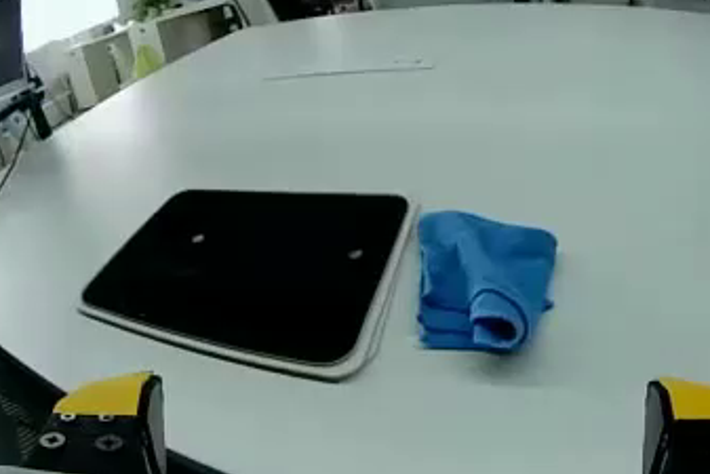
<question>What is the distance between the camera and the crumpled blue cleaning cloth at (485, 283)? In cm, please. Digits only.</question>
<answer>20.7</answer>
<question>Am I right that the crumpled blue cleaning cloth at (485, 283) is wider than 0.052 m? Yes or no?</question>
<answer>yes</answer>
